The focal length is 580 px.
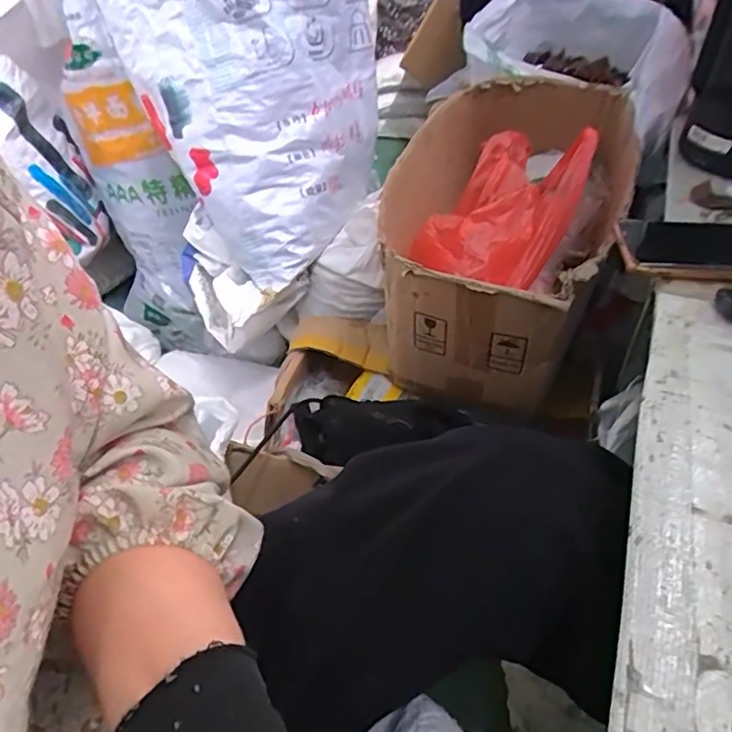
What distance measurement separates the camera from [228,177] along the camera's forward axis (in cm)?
85.2

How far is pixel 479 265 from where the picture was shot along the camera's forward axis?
2.125 ft

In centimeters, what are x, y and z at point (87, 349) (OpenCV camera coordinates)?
(-12.5, -0.7, 26.1)

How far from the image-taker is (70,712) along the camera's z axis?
287 millimetres

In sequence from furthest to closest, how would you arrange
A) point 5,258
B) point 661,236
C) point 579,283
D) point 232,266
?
1. point 232,266
2. point 579,283
3. point 661,236
4. point 5,258

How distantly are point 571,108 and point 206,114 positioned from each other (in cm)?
53.1

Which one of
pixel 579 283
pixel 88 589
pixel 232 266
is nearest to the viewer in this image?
pixel 88 589

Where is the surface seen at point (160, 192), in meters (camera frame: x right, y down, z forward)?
(-0.360, -0.303, 1.011)

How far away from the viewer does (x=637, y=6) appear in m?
0.953

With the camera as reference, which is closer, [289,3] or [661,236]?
[661,236]

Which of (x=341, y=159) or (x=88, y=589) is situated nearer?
(x=88, y=589)

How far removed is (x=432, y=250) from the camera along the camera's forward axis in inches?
25.84

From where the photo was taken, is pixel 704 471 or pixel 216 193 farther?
pixel 216 193

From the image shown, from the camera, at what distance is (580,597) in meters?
0.320

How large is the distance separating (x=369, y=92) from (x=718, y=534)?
3.016 feet

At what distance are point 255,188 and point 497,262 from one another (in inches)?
15.49

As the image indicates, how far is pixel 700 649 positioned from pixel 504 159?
631 millimetres

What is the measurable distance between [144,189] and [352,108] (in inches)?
15.37

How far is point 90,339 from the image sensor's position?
26.2 cm

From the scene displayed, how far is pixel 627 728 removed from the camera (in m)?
0.228

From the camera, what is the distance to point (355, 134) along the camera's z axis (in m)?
0.935

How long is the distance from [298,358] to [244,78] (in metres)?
0.401

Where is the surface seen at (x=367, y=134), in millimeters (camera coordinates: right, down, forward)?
(2, -390, 973)
